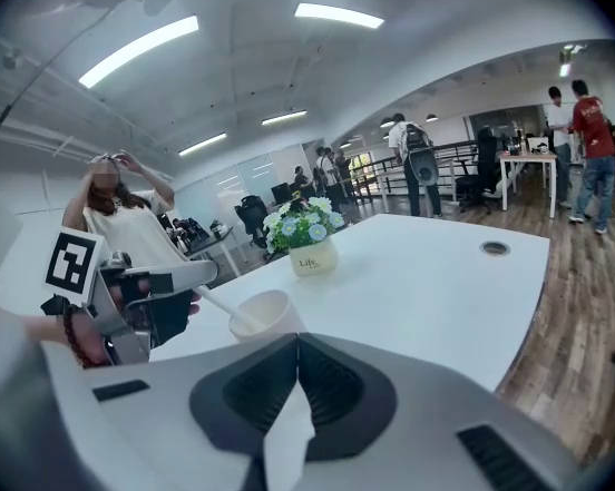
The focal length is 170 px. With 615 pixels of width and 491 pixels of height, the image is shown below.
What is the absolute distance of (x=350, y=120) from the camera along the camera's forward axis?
13.549 ft

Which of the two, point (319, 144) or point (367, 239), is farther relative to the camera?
point (319, 144)

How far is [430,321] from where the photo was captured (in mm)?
198

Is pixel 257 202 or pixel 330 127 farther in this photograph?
pixel 330 127

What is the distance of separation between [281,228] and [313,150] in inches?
232.60

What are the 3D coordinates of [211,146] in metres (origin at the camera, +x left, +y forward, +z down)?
(2.823, 4.161, -3.003)

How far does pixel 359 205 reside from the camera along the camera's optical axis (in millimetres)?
4668

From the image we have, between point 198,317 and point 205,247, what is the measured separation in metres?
1.798

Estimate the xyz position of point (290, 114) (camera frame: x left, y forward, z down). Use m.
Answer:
(0.389, 3.708, -3.394)

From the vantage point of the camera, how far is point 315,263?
0.397 m

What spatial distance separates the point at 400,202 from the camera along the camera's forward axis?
11.982 feet

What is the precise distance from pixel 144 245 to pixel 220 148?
503.1 cm

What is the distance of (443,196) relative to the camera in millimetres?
2941

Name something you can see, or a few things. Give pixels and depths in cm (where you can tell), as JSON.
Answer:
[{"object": "slanting toothbrush", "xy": [217, 302]}, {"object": "cup", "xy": [265, 314], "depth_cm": 21.2}]

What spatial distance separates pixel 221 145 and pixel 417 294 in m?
5.772

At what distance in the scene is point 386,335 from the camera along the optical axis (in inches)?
8.14

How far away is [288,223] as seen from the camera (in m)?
0.357

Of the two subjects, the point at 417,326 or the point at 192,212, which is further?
the point at 192,212
